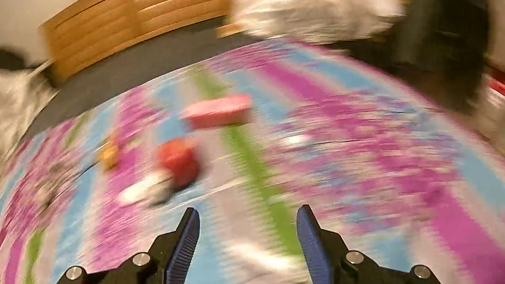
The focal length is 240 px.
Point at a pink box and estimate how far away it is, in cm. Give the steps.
Pixel: (218, 111)
Endpoints: (182, 117), (251, 107)
Size in the image = sqrt((251 - 182)^2 + (117 - 107)^2) = 70 px
Actual size ≈ 14.6 cm
Depth = focal length * actual size / size in the image = 240 * 14.6 / 70 = 50.1 cm
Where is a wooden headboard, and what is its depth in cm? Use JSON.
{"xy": [138, 16], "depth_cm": 134.7}
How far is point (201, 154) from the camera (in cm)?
42.5
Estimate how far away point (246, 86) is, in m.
0.600
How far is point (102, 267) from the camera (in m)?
0.258
